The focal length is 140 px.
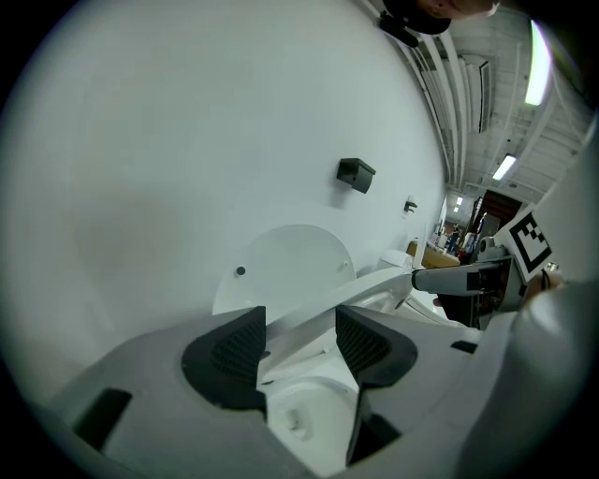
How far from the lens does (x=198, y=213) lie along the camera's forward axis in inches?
15.22

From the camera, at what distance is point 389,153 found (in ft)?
2.71

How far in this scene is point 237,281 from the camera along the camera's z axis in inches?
9.22

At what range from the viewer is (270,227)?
1.792ft

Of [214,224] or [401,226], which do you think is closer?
[214,224]

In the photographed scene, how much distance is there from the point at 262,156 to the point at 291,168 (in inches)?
4.73

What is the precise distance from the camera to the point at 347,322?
7.3cm

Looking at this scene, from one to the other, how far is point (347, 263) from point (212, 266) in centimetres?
45.6

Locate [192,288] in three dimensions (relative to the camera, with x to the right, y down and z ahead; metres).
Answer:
(-0.403, 0.189, 0.445)

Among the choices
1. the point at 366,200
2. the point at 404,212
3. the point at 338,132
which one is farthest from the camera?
the point at 404,212

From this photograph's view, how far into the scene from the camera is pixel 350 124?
0.56 metres

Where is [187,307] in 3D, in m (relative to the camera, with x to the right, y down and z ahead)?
(-0.451, 0.279, 0.452)

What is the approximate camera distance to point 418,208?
1661 mm

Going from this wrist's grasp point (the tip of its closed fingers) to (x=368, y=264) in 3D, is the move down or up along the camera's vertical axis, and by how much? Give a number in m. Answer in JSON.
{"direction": "down", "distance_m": 0.178}

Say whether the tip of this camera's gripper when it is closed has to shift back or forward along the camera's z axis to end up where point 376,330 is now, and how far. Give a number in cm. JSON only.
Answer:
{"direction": "back", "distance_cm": 5.6}

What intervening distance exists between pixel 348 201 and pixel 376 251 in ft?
2.34

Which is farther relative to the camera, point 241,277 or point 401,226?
point 401,226

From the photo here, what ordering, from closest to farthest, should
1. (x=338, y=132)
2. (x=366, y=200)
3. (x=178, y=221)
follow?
(x=178, y=221) < (x=338, y=132) < (x=366, y=200)

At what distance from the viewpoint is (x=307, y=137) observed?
48.5 cm

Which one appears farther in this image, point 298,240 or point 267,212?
point 267,212

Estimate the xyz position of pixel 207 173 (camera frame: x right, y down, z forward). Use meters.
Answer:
(-0.275, -0.196, 0.359)

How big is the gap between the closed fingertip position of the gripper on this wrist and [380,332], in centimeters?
6.6

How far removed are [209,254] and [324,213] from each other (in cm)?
52.4

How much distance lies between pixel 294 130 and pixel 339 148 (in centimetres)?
24.7

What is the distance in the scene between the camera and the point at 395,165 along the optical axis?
2.996 feet

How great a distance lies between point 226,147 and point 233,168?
0.07m

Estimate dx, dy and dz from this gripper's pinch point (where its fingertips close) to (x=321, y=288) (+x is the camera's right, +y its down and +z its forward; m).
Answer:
(0.047, 0.070, 0.225)
